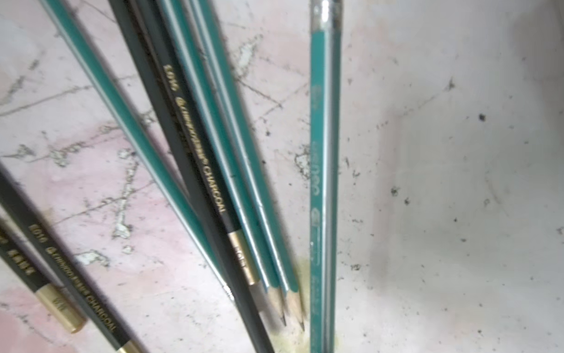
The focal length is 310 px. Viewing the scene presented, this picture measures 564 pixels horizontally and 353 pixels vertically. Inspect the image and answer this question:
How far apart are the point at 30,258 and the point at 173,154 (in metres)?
0.093

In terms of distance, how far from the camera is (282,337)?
0.140m

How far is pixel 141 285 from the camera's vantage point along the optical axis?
15.1cm

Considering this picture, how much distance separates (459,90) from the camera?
116mm

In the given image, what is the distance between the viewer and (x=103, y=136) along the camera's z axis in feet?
0.483

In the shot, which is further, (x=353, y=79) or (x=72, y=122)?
(x=72, y=122)

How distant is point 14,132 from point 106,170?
0.146ft

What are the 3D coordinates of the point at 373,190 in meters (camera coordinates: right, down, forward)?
(0.038, 0.006, 0.126)

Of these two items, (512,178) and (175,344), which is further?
(175,344)

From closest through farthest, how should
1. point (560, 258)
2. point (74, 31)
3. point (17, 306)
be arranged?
point (560, 258)
point (74, 31)
point (17, 306)

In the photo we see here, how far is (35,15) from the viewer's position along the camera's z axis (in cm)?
14.8

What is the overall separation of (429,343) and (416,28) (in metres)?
0.123

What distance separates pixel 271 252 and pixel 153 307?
66mm

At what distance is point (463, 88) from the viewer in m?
0.116

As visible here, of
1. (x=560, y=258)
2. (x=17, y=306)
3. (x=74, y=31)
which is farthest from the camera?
(x=17, y=306)

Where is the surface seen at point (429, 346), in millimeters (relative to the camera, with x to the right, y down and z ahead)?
(66, 71, 126)

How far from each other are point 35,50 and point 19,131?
0.112 ft

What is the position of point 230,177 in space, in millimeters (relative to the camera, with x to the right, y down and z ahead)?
(-20, 1, 131)

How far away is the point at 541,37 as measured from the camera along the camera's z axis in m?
0.109

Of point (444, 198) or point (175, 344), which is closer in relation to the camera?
point (444, 198)

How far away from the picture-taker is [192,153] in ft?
0.441

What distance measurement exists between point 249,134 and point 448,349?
12.4 centimetres

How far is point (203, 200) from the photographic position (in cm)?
13.2
